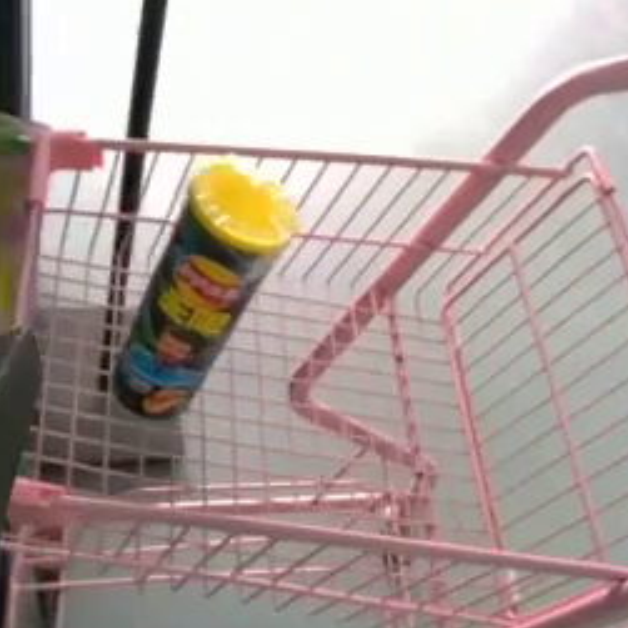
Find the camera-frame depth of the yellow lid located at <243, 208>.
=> About 48.4 centimetres from the camera.
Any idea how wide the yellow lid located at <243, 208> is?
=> 6.8 centimetres, roughly.
